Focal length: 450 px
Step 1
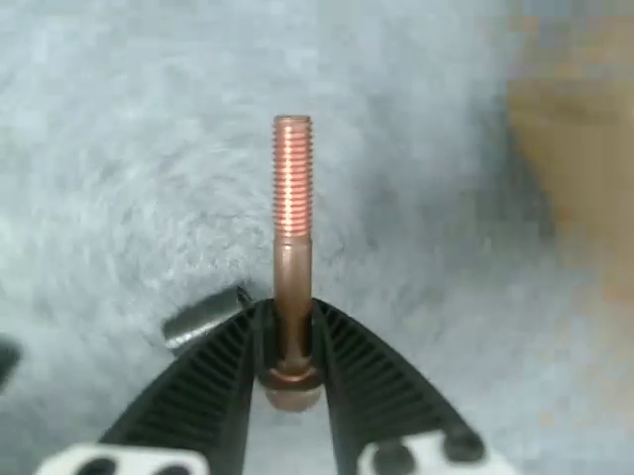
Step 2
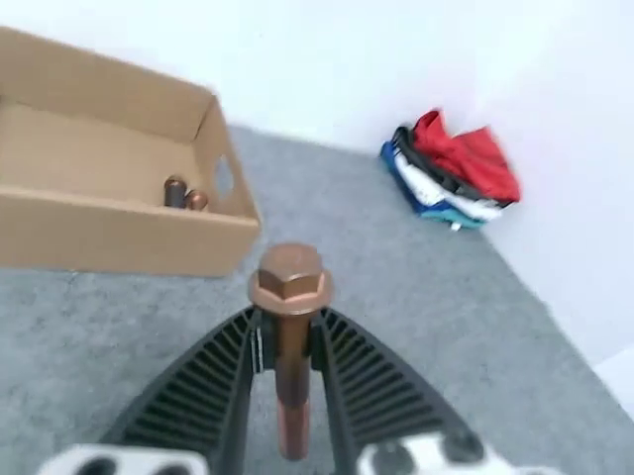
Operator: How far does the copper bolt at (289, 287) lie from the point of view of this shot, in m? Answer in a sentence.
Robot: From the viewpoint of this photo, the copper bolt at (289, 287) is 0.112 m away.
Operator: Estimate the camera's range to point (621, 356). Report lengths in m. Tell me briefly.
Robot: The depth of point (621, 356) is 0.596 m.
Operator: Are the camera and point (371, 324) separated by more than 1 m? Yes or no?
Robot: No
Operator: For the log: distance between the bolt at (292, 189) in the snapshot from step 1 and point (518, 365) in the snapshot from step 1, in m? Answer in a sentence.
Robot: The bolt at (292, 189) in the snapshot from step 1 and point (518, 365) in the snapshot from step 1 are 0.135 m apart.
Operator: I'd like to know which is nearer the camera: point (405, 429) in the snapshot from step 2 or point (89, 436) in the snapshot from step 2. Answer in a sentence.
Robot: Looking at point (405, 429) in the snapshot from step 2 and point (89, 436) in the snapshot from step 2, the camera sits closer to point (405, 429) in the snapshot from step 2.
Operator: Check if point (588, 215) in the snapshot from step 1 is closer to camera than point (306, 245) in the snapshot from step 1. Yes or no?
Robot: No
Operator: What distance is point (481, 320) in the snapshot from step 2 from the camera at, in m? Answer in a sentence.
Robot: Point (481, 320) in the snapshot from step 2 lies at roughly 0.543 m from the camera.
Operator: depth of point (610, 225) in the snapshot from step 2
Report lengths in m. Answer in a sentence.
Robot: Point (610, 225) in the snapshot from step 2 has a depth from the camera of 0.607 m.
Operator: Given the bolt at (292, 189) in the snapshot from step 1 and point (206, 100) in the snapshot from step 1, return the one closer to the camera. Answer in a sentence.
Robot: Depth-wise, of the bolt at (292, 189) in the snapshot from step 1 and point (206, 100) in the snapshot from step 1, the nearer is the bolt at (292, 189) in the snapshot from step 1.
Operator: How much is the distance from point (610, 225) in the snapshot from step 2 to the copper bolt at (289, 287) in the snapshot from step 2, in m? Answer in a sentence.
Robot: Going straight from point (610, 225) in the snapshot from step 2 to the copper bolt at (289, 287) in the snapshot from step 2 covers 0.643 m.
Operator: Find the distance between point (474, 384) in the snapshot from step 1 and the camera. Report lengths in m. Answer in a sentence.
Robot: The z-distance from the camera to point (474, 384) in the snapshot from step 1 is 0.190 m.
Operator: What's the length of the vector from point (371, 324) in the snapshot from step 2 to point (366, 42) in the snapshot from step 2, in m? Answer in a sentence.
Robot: The Euclidean distance from point (371, 324) in the snapshot from step 2 to point (366, 42) in the snapshot from step 2 measures 0.368 m.
